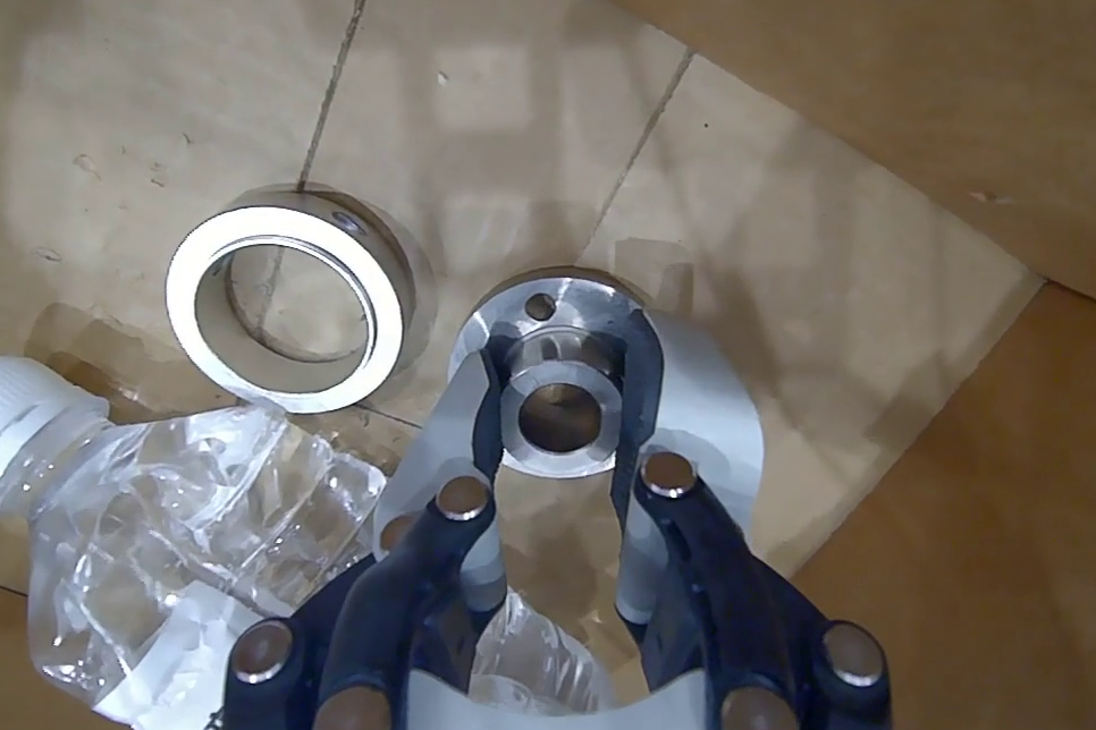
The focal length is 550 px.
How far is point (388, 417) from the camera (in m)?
0.149
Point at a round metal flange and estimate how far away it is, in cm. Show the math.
Location: (555, 323)
Edge pixels: (521, 471), (556, 272)
Span in pixels = √((556 - 521)² + (471 - 272)²) = 202 px
True span ≈ 4.9 cm
Distance from the camera = focal length · true span / span in pixels = 550 · 4.9 / 202 = 13.3 cm
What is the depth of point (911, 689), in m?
0.130
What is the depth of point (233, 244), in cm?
11.5
